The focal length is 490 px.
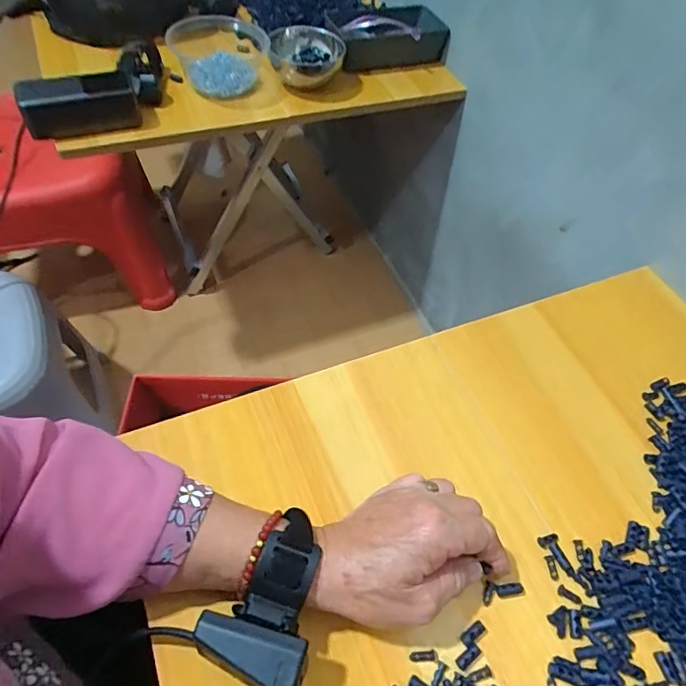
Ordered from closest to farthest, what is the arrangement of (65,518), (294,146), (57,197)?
(65,518) < (57,197) < (294,146)

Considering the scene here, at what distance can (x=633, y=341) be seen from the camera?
496 millimetres

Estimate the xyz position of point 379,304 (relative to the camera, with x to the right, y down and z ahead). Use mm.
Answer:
(86, -92, 1165)

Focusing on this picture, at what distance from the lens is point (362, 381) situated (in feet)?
1.49

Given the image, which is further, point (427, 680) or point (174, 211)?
point (174, 211)

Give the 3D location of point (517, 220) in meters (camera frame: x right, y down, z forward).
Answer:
(0.277, -0.194, 0.782)

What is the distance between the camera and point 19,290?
722 mm

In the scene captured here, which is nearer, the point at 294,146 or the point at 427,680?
the point at 427,680

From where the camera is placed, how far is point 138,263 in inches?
41.38

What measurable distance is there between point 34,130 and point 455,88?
0.58 metres

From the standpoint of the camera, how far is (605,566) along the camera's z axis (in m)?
0.38

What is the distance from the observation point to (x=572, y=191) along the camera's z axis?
0.67 m

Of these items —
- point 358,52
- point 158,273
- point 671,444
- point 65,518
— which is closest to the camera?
point 65,518

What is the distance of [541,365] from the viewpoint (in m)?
0.47

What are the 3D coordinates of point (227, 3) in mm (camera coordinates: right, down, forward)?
(-174, -516, 753)

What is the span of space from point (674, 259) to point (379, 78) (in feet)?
1.63

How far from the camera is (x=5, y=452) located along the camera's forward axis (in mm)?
289

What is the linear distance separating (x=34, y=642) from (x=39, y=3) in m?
0.85

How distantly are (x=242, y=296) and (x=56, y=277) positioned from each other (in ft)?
1.26

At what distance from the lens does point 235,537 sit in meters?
0.31

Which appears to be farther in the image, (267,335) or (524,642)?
(267,335)

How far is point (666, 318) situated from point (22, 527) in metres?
0.59

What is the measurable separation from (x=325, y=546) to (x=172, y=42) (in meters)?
0.66
